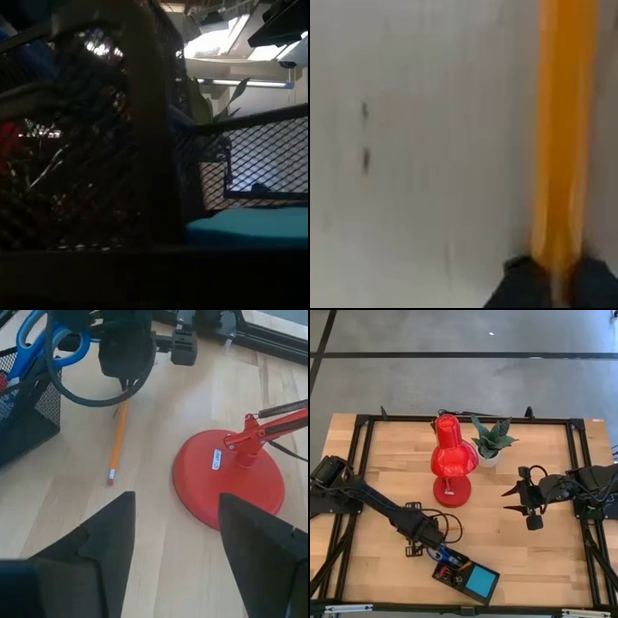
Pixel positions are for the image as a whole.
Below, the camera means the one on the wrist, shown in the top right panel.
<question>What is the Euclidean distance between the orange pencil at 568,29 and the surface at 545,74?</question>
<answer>About 7 millimetres, straight-line.</answer>
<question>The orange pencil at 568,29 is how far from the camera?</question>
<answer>Depth: 85 millimetres.</answer>
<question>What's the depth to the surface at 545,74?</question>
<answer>Close to 88 millimetres.</answer>
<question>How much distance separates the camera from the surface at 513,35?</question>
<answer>Around 89 millimetres.</answer>
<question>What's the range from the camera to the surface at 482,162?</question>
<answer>96 millimetres or so.</answer>
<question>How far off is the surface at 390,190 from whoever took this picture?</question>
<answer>That's 100 millimetres.</answer>
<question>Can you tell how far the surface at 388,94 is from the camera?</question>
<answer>95 millimetres or so.</answer>
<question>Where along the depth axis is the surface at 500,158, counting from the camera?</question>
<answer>Roughly 95 millimetres from the viewpoint.</answer>
